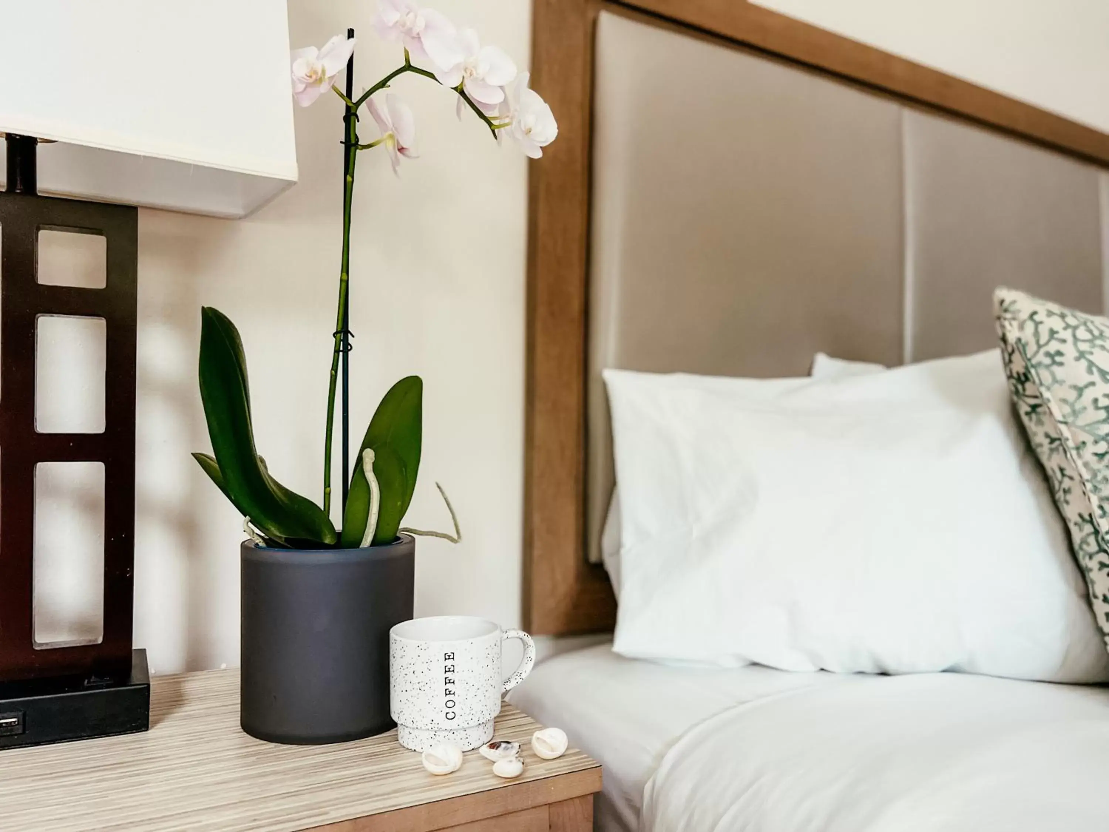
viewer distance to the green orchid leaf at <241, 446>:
86.0 cm.
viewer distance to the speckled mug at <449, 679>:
83.9 cm.
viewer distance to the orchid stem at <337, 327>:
97.6 cm.
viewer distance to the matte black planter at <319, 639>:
85.4 cm.
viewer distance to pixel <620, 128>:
124.7 cm.
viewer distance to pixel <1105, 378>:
98.4 cm.
